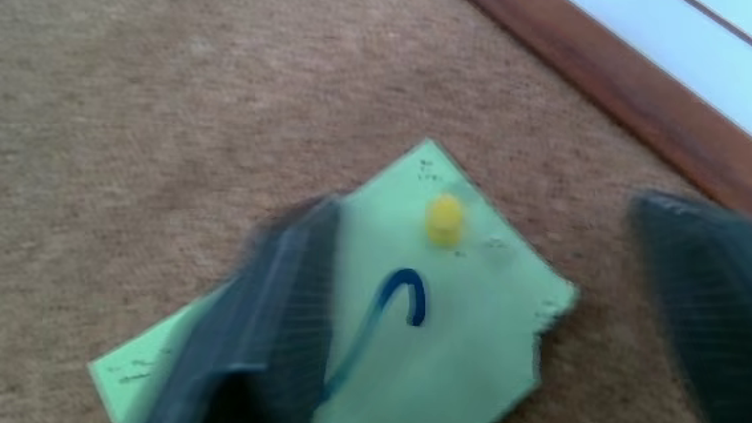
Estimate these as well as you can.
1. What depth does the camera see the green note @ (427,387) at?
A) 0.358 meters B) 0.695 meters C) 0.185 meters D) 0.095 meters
D
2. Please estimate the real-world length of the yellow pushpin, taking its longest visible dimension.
0.012 meters
